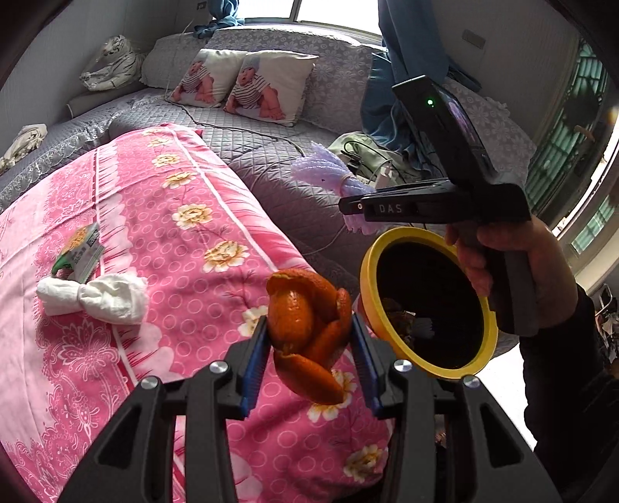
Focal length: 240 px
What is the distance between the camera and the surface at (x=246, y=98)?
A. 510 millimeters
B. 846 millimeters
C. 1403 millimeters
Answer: B. 846 millimeters
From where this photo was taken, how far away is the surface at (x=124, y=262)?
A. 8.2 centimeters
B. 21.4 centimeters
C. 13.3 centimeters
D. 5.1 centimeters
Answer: B. 21.4 centimeters
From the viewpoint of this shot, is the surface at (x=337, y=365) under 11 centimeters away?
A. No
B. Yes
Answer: A. No
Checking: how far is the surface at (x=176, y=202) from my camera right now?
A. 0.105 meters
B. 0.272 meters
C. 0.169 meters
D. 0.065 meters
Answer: B. 0.272 meters
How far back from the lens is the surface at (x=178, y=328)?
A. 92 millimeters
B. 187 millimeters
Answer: B. 187 millimeters
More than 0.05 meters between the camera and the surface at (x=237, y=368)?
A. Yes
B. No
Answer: A. Yes
